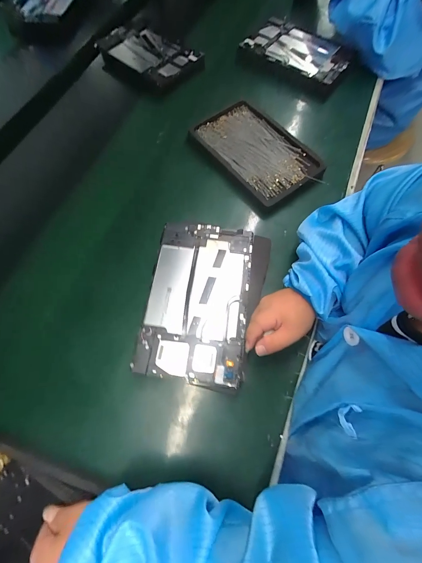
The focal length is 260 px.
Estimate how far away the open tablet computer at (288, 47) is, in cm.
60.3
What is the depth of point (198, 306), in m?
0.378
